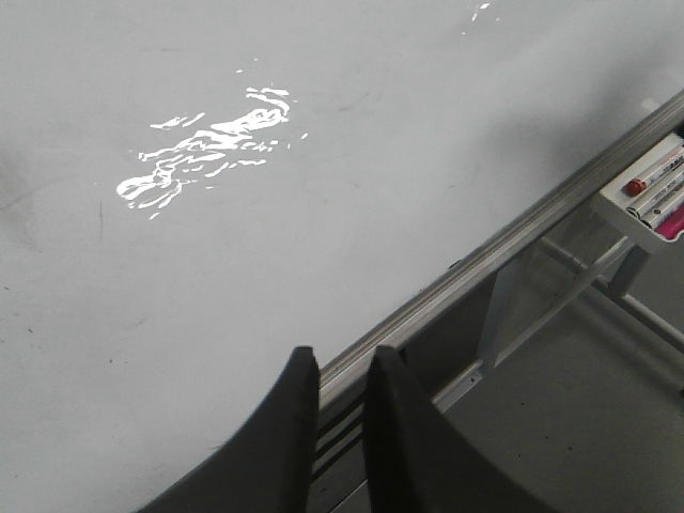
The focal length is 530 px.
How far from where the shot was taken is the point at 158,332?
0.801ft

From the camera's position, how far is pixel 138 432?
0.811 feet

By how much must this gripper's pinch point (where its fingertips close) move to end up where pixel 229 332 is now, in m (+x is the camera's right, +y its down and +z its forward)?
(-0.055, 0.015, 0.143)

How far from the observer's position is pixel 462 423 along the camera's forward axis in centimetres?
107.6

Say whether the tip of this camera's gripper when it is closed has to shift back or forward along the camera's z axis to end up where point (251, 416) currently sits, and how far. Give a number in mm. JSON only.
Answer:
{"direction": "back", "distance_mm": 33}

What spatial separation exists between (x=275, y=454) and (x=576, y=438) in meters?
1.145

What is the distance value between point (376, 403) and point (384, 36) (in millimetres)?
225

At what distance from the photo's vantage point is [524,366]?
1143 mm

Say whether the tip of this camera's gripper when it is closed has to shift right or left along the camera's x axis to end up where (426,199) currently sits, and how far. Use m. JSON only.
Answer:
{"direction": "right", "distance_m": 0.049}

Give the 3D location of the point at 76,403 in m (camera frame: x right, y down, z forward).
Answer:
(-0.117, 0.074, 0.234)

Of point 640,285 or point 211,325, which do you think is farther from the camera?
point 640,285

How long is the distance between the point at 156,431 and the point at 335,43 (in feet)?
0.677

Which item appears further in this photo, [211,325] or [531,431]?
[531,431]

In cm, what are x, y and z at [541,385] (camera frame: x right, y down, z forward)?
(41.7, 31.5, 111.5)

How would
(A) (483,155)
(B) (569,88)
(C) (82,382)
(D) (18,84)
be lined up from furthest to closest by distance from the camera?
(B) (569,88) → (A) (483,155) → (C) (82,382) → (D) (18,84)

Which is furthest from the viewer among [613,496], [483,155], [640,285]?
[640,285]

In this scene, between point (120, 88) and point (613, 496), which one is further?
point (613, 496)

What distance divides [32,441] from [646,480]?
1.104 meters

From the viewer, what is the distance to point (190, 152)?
0.240 m

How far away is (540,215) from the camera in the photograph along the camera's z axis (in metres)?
0.337

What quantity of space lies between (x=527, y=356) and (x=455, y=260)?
0.937 m

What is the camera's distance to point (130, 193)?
23.0 cm

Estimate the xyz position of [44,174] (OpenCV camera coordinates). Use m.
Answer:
(-0.120, -0.024, 0.213)

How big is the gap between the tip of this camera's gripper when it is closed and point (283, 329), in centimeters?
16.0

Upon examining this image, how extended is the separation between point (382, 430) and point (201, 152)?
0.600 feet

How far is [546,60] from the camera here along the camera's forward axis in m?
0.326

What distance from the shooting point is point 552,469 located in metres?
1.015
